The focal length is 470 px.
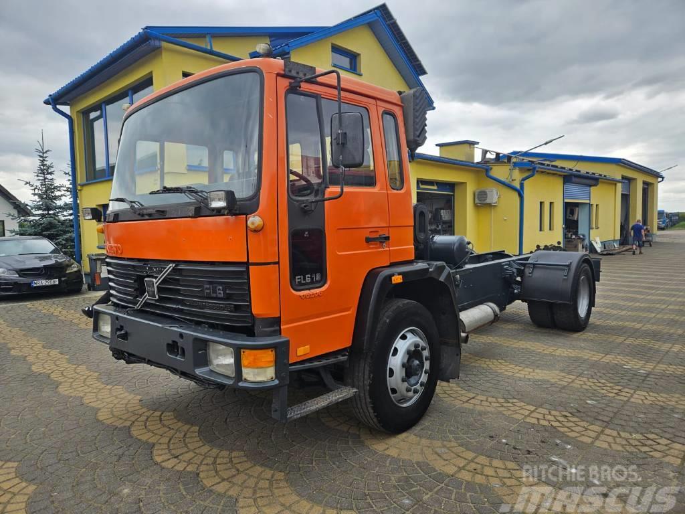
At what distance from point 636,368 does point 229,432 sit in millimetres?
4331

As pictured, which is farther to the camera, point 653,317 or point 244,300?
point 653,317

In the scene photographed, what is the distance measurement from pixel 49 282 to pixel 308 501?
9.77m

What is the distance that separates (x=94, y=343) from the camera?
6.68 m

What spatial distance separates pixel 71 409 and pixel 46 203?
45.3 feet

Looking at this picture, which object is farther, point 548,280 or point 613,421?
point 548,280

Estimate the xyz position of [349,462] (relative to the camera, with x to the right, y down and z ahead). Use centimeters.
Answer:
(5, 141, 324)

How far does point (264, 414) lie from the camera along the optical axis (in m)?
4.05

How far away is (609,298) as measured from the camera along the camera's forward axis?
9.85m

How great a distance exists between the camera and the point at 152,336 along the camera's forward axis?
3.14 m

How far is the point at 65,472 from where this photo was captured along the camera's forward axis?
3188 mm

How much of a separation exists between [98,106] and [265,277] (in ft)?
41.0

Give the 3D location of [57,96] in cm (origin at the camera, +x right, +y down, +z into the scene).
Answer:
(-790, -444, 1305)

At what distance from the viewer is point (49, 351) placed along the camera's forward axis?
6262 mm

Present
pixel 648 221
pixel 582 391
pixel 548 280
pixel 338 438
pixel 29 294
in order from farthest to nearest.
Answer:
pixel 648 221 → pixel 29 294 → pixel 548 280 → pixel 582 391 → pixel 338 438

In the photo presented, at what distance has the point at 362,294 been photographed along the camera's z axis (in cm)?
339

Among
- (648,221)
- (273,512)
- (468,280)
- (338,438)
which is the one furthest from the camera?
(648,221)

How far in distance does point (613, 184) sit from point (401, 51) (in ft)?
57.0

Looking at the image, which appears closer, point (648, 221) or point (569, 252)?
point (569, 252)

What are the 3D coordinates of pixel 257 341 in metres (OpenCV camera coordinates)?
(-0.49, 0.48, 2.70)

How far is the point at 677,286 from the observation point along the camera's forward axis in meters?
11.6

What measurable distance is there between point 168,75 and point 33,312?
213 inches

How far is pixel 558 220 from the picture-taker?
69.2 feet
